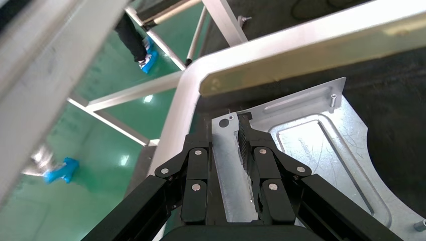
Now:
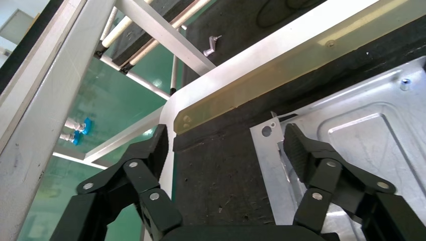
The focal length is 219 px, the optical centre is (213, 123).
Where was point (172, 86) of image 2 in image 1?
[188, 56]
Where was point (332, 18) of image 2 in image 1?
[401, 11]
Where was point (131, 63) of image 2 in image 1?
[155, 21]
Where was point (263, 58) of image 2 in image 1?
[310, 39]
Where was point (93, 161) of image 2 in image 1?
[95, 111]
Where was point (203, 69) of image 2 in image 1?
[235, 40]
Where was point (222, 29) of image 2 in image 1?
[253, 11]
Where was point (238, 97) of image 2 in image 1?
[279, 71]
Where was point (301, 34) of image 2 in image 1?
[359, 23]
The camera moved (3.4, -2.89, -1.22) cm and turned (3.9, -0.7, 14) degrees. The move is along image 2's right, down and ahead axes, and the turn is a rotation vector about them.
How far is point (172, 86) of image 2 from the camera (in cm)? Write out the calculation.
In image 1: (188, 56)
Lens distortion: small
Corrected for the turn = (188, 56) rotated by (-3.9, 0.7, -14) degrees = (178, 79)
Shift in y = 79 - 86 = -7 px, too small to triangulate
Depth ≈ 113.9 cm
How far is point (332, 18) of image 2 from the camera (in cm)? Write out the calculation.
In image 1: (401, 11)
Lens distortion: small
Corrected for the turn = (401, 11) rotated by (-3.9, 0.7, -14) degrees = (368, -13)
Shift in x = 368 - 332 = 36 px
Pixels from centre = 368 - 213 = 155 px
Depth = (focal length · move right - pixels from centre · move ahead) / shift = (219 · 3.4 - 155 · (-1.22)) / 36 = (744.6 - (-189.1)) / 36 = 933.7 / 36 = 25.9 cm
